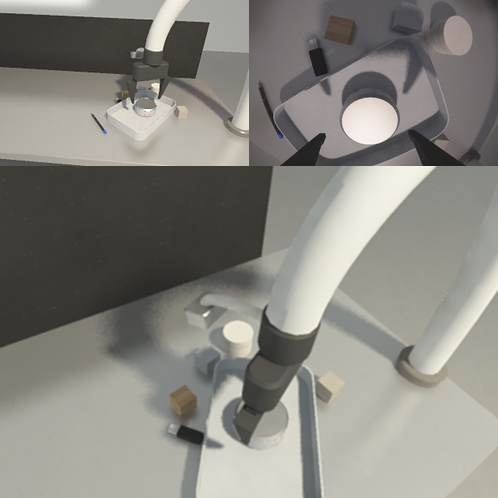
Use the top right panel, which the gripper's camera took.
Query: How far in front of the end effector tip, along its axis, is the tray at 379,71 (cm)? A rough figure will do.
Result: 5cm
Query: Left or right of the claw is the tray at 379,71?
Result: right
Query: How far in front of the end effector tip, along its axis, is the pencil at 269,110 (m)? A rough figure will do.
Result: 0.05m
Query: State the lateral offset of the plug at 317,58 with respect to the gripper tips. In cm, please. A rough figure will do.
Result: 7cm to the left
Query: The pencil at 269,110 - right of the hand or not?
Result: no
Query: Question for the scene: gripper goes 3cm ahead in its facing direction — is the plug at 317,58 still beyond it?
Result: yes
